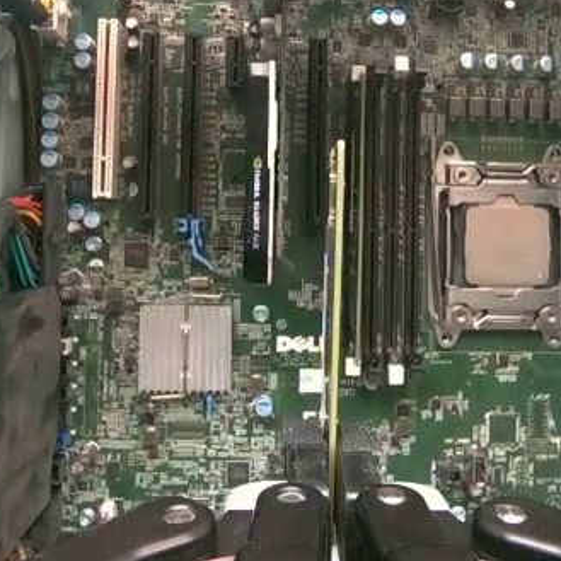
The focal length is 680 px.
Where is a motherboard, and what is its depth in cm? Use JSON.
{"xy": [437, 118], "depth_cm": 34.4}
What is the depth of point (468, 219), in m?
0.335
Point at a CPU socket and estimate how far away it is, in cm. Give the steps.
Position in the image: (502, 225)
Endpoints: (503, 162), (503, 329)
Span in pixels = 329 - 162 = 167 px
True span ≈ 8.4 cm
Depth = focal length × true span / span in pixels = 680 × 8.4 / 167 = 34.2 cm
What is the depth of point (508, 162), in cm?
34.0
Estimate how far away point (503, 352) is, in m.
0.342
